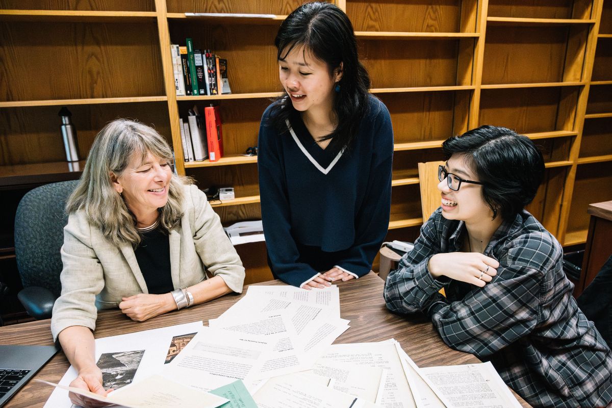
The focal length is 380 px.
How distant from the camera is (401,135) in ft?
10.2

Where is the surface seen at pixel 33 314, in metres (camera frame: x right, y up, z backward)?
(-0.88, -0.36, -1.23)

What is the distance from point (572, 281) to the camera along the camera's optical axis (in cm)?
233

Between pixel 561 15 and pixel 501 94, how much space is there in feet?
2.63

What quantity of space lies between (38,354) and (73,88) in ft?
6.51

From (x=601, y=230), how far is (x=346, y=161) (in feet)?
5.51

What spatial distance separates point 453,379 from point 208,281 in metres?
0.76

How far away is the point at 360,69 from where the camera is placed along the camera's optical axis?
129cm

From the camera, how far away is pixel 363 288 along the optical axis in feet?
4.07

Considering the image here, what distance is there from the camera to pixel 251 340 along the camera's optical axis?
3.22ft

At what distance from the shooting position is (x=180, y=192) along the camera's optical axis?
134 centimetres

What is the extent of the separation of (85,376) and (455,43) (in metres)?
3.17

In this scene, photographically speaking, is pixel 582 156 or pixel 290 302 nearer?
pixel 290 302

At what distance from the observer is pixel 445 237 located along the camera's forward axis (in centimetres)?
118

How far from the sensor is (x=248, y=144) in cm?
279

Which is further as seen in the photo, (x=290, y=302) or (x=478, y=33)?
(x=478, y=33)

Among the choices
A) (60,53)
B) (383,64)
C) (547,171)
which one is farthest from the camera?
(547,171)

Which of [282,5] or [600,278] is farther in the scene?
[282,5]

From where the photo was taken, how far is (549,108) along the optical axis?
3.39 meters

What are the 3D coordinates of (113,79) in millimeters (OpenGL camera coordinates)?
(-1239, 799, -2447)

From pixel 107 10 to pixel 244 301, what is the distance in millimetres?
2133

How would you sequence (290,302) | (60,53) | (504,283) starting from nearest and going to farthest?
(504,283) → (290,302) → (60,53)

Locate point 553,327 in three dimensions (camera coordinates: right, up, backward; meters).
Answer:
(0.63, -0.32, -0.97)
